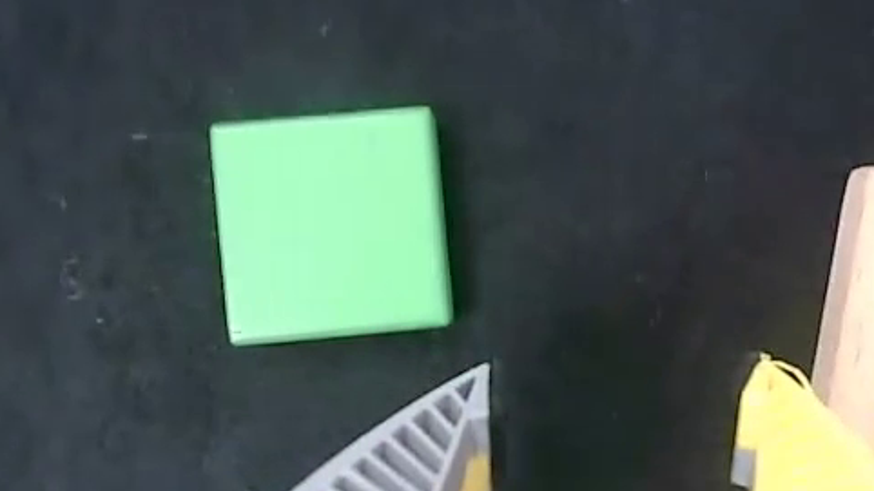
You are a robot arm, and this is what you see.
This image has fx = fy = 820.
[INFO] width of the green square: 0.035 metres
